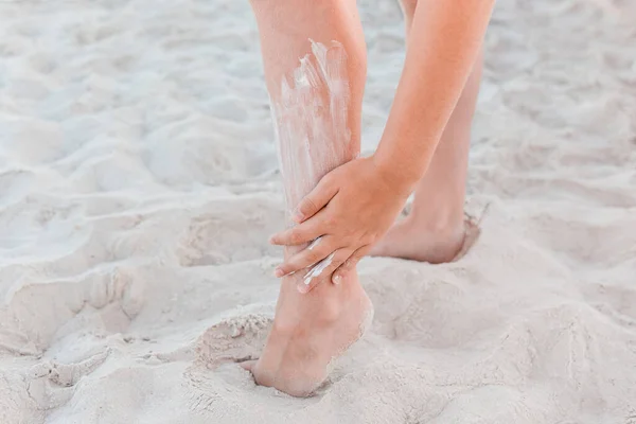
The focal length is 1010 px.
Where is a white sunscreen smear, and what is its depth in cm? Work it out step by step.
Position in the image: (312, 120)
Opposite edges: (288, 219), (329, 43)
Apparent size = √((329 - 288)² + (219 - 43)²) = 181 px
Real size ≈ 19.0 cm
Depth = focal length × real size / apparent size = 1010 × 19.0 / 181 = 106.0 cm
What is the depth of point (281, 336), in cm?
109.9
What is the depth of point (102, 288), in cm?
127.9
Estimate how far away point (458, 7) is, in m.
0.96
